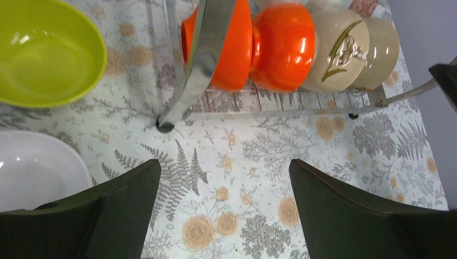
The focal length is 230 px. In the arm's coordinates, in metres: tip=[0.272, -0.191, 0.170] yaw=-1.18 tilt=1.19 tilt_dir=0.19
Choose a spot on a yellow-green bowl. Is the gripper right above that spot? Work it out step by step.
Yellow-green bowl: at (53, 48)
Spot straight below the gripper: (169, 177)
Offset right in the picture ≈ -0.140 m
Offset up in the picture ≈ 0.131 m
Picture right, in the arm's axes = (cos(yaw), sin(yaw)) = (cos(-1.18), sin(-1.18)) = (0.381, -0.925)
Picture up, in the arm's axes = (-sin(yaw), cos(yaw)) = (0.925, 0.381)
Move = offset right · picture right + offset up · picture up = -0.140 · (0.381, -0.925) + 0.131 · (0.925, 0.381) = (0.068, 0.179) m
Target = tip + move = (0.272, -0.191) + (0.068, 0.179) = (0.340, -0.012) m
Length of the move = √(0.068² + 0.179²) = 0.191 m
Lined up (within 0.02 m)? 0.191 ≥ 0.02, so no
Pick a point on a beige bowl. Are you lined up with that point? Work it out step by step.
Beige bowl: at (385, 40)
Spot straight below the gripper: (169, 177)
Offset right in the picture ≈ 0.243 m
Offset up in the picture ≈ 0.180 m
Picture right, in the arm's axes = (cos(yaw), sin(yaw)) = (cos(-1.18), sin(-1.18)) = (0.381, -0.925)
Picture up, in the arm's axes = (-sin(yaw), cos(yaw)) = (0.925, 0.381)
Move = offset right · picture right + offset up · picture up = 0.243 · (0.381, -0.925) + 0.180 · (0.925, 0.381) = (0.259, -0.156) m
Target = tip + move = (0.272, -0.191) + (0.259, -0.156) = (0.531, -0.347) m
Length of the move = √(0.259² + (-0.156)²) = 0.302 m
Lined up (within 0.02 m)? 0.302 ≥ 0.02, so no
